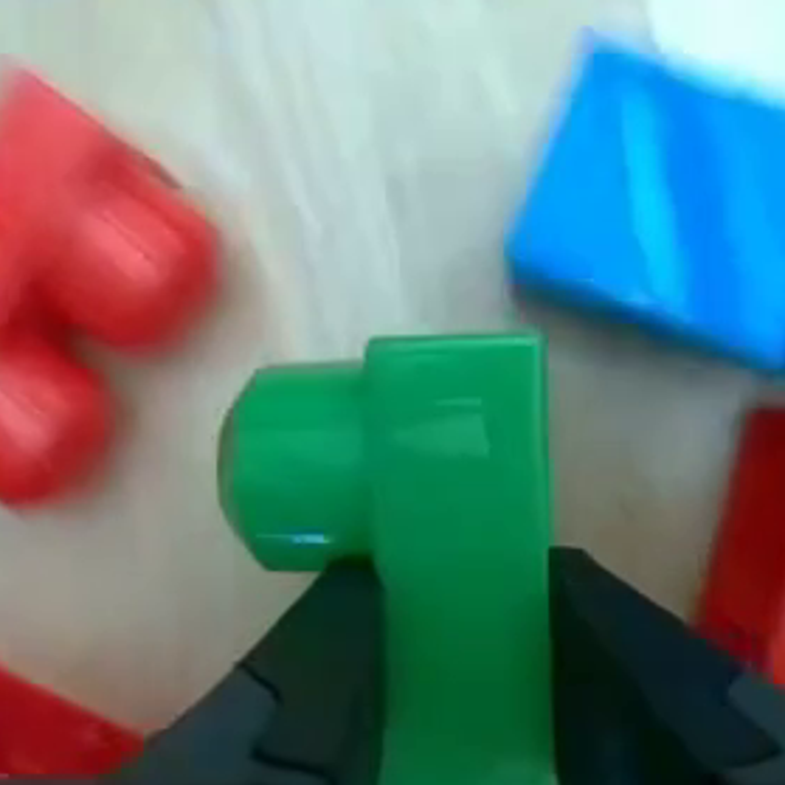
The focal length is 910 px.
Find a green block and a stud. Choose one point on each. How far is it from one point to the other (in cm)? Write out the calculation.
Green block: at (457, 482), depth ≈ 9.6 cm
Stud: at (282, 468), depth ≈ 10.4 cm
Difference in the image plane ≈ 1.9 cm
Depth difference = 10.4 - 9.6 = 0.8 cm
Straight-line distance = √(difference in the image plane² + depth difference²) = √(1.9² + 0.8²) = 2.1 cm
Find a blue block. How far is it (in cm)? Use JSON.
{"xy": [735, 201], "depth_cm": 11.3}
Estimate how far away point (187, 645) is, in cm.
16.0
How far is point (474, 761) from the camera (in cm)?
9.8
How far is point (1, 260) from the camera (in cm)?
13.2
